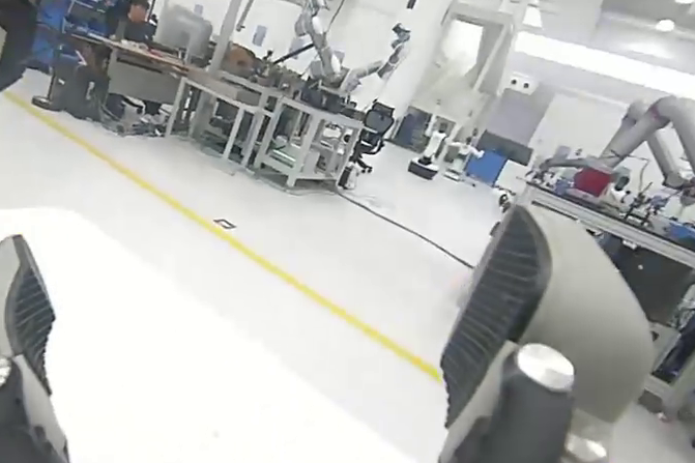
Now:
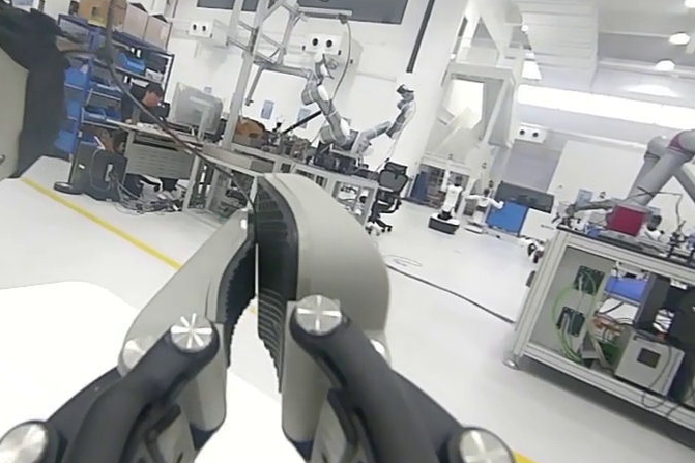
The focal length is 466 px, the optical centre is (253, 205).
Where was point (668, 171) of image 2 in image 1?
[641, 136]
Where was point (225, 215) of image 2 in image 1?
[208, 145]
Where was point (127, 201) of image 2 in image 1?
[108, 122]
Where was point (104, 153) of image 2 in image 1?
[85, 70]
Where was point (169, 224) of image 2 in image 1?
[151, 149]
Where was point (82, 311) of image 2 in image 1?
[57, 235]
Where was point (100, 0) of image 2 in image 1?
out of view
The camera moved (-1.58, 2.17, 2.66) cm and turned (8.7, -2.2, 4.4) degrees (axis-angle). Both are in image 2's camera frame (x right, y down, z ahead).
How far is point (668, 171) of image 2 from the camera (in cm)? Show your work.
Same point in image 1: (641, 136)
Lens distortion: small
Without the rotation = (641, 136) rotated by (-8.7, 2.2, -4.4) degrees = (662, 175)
Shift in x = 662 - 668 = -6 px, too small to triangulate
Estimated depth ≈ 285.3 cm
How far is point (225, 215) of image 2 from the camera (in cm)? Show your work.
Same point in image 1: (208, 145)
Lens distortion: small
Without the rotation = (208, 145) rotated by (-8.7, 2.2, -4.4) degrees = (225, 219)
Shift in y = 219 - 215 = 4 px, too small to triangulate
Estimated depth ≈ 485.4 cm
